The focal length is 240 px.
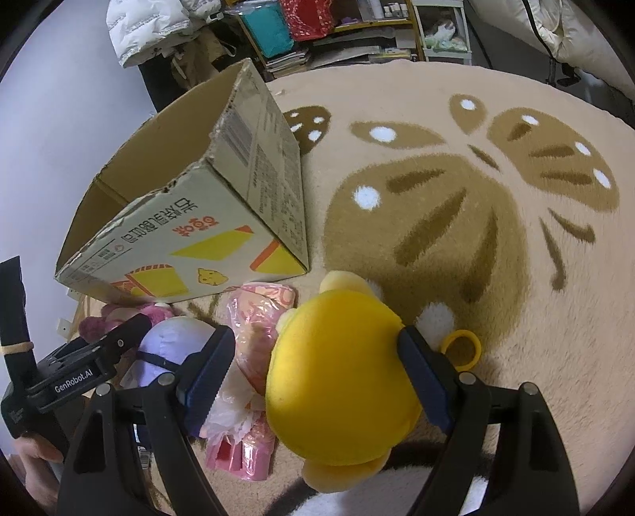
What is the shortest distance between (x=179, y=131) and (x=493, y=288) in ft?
0.938

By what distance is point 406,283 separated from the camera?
0.142 metres

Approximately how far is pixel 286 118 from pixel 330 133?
8.5cm

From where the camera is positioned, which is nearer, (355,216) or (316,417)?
(316,417)

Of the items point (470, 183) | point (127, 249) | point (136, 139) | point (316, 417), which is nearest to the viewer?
point (316, 417)

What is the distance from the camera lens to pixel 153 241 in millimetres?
111

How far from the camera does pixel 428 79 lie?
24.4 cm

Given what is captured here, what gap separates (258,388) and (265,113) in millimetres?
176

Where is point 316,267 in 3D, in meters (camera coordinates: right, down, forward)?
(0.000, 0.003, 0.168)

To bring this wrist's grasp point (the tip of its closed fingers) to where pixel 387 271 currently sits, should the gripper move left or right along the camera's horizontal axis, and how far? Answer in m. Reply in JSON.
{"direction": "right", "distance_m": 0.043}

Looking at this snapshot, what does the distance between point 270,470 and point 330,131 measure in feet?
0.982

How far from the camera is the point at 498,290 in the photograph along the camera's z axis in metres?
0.119

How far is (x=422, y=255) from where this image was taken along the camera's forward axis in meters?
0.145

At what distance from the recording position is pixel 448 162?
0.551 feet

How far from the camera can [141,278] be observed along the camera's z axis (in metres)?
0.149

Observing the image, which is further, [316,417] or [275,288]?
[275,288]

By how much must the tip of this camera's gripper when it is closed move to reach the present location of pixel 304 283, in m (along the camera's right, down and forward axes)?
(-0.009, -0.022, 0.037)

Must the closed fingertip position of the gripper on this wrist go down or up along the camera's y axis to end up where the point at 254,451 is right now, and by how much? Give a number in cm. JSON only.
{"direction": "down", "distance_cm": 7.4}

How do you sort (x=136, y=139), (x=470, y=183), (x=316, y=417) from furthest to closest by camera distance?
(x=136, y=139), (x=470, y=183), (x=316, y=417)

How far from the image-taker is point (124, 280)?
0.490 ft

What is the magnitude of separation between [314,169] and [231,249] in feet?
0.394

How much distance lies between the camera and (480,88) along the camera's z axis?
20.6cm

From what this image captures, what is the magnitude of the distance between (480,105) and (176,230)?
314mm

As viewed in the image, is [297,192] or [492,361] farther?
[297,192]

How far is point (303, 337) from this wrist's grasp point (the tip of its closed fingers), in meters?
0.028

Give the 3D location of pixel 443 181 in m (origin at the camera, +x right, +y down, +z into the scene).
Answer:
(0.097, -0.063, 0.163)

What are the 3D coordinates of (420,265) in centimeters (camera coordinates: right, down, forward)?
(6.4, 0.1, 14.3)
